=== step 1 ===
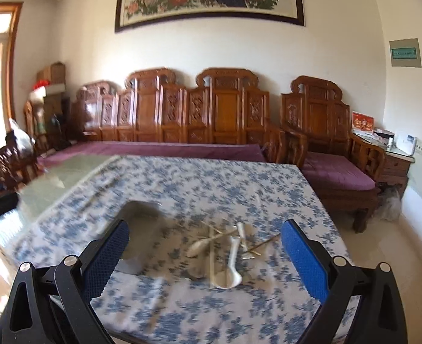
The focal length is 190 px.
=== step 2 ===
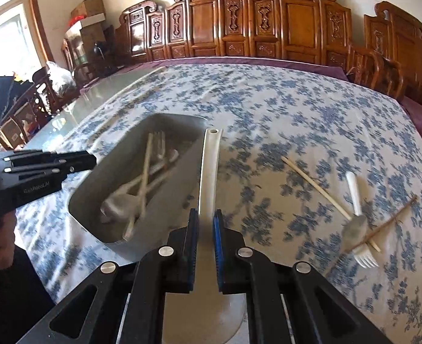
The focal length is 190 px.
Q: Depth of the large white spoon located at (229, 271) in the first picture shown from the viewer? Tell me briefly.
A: It's 0.36m away.
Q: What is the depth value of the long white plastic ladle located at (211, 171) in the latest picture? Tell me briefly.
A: I'd say 0.12m.
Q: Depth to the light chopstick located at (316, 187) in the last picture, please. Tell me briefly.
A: It's about 0.21m away.
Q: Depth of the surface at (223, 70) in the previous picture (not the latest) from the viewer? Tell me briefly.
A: Looks like 1.39m.
